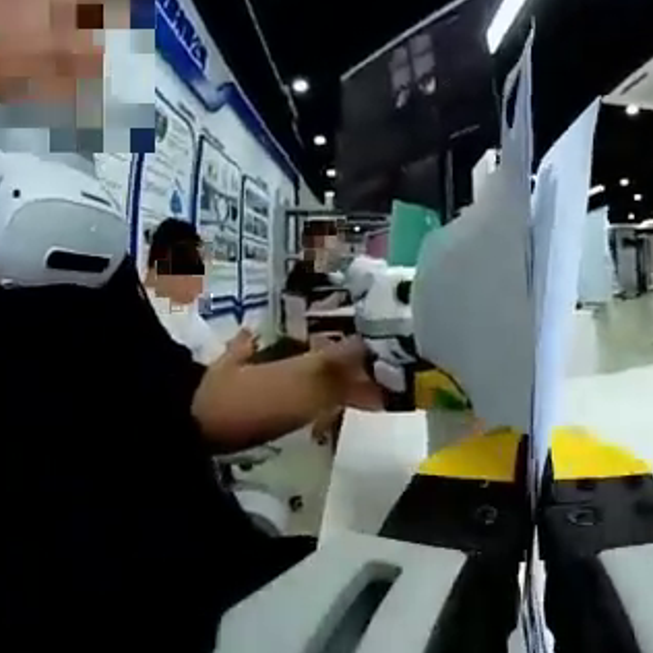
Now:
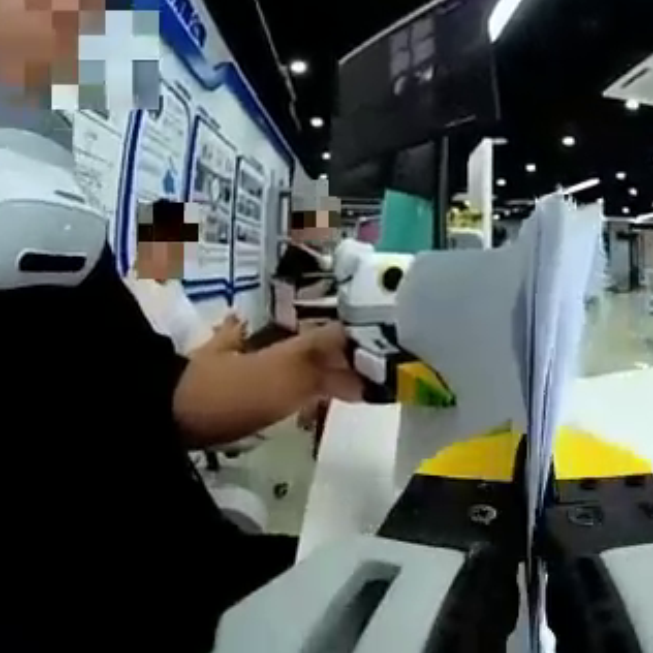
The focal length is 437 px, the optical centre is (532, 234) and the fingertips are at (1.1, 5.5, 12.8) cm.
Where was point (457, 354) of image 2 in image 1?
[467, 358]
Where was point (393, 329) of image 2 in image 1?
[411, 340]
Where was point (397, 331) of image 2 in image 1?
[415, 342]
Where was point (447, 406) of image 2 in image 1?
[463, 410]
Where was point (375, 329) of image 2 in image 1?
[393, 341]
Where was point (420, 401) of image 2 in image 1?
[438, 408]
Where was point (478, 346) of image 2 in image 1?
[488, 348]
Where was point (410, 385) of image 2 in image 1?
[428, 393]
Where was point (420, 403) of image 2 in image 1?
[438, 410]
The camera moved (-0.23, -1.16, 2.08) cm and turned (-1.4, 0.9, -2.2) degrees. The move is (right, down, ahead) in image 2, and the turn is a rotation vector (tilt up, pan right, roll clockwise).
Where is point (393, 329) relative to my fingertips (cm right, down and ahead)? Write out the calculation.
Match in image 1: (411, 340)
Lens distortion: small
Without the rotation = (411, 340) rotated by (1.4, -0.9, 2.2) degrees = (400, 324)
Shift in x = 400 - 393 = 7 px, too small to triangulate
Depth ≈ 35.4 cm
Right of the camera ≈ -11.9 cm
Down from the camera ≈ 8.1 cm
Offset = (right, down, depth) - fingertips = (-11.9, 8.1, 35.4) - (1.1, 5.5, 12.8) = (-13.0, 2.6, 22.6) cm
If I closed now, would that point be between the fingertips? no
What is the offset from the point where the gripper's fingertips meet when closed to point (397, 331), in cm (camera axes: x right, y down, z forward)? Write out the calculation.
Match in image 1: (415, 342)
Lens distortion: small
Without the rotation = (415, 342) rotated by (1.4, -0.9, 2.2) degrees = (404, 327)
Shift in x = 404 - 397 = 7 px, too small to triangulate
Depth ≈ 34.0 cm
Right of the camera ≈ -11.1 cm
Down from the camera ≈ 8.0 cm
Offset = (right, down, depth) - fingertips = (-11.1, 8.0, 34.0) - (1.1, 5.5, 12.8) = (-12.2, 2.5, 21.2) cm
If I closed now, would that point be between the fingertips? no
